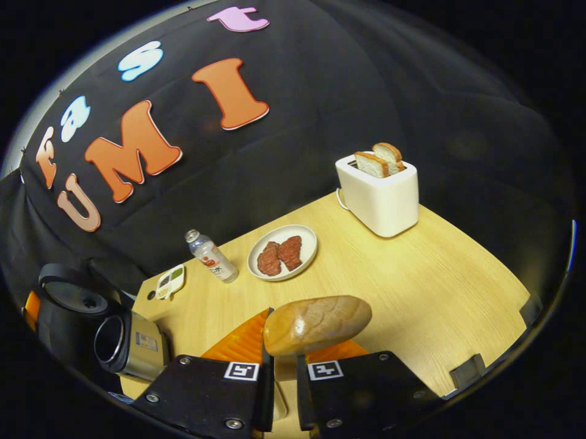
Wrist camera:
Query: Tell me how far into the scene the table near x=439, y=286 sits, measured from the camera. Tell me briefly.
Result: 26 centimeters.
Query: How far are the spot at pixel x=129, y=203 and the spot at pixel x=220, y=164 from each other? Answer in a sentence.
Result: It's about 41 centimeters.
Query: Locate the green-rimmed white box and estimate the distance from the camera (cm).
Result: The camera can't see the green-rimmed white box from here.
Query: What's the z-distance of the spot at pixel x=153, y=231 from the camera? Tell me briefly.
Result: Around 64 centimeters.
